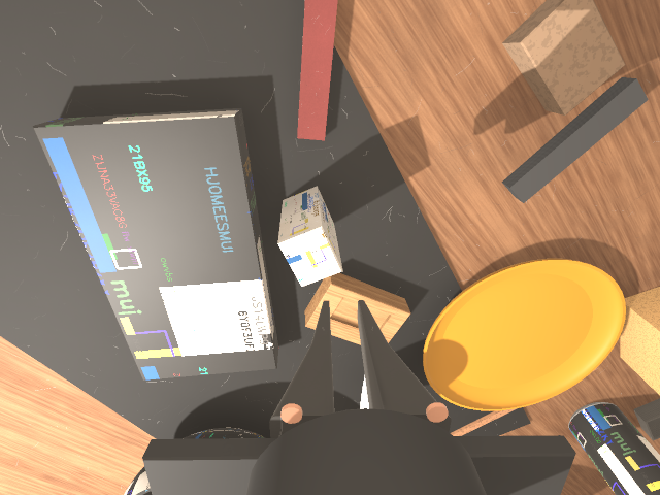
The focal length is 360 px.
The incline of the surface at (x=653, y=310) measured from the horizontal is 90 deg.
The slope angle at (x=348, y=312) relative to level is 0 deg.
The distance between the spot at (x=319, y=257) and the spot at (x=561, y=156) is 17.0 cm.
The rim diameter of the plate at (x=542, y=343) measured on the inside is 16.5 cm.
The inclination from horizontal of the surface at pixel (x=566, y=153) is 0 deg.
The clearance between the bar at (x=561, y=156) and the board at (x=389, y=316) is 10.9 cm.
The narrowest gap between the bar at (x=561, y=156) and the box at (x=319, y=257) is 11.8 cm.
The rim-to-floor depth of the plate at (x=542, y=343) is 1.0 cm.
